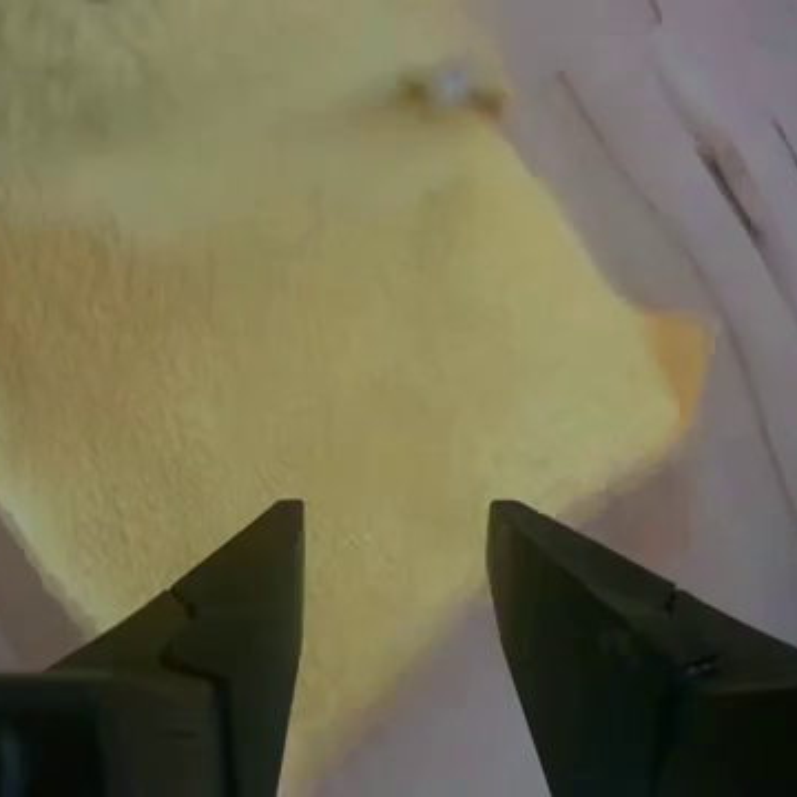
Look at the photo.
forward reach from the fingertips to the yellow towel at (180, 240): 7.4 centimeters
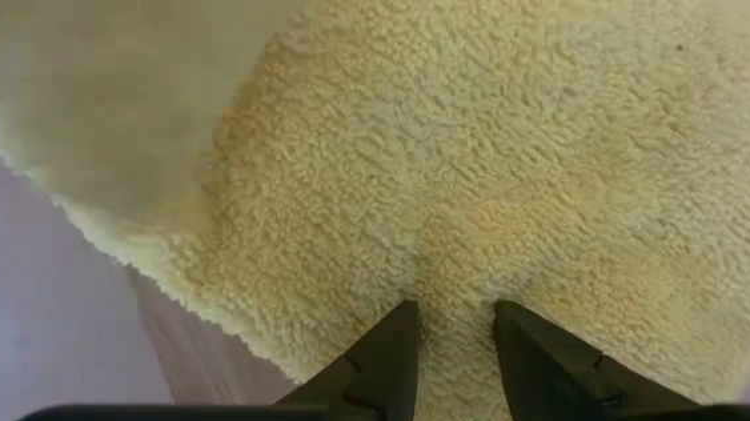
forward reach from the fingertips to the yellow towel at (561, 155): 0.9 centimeters
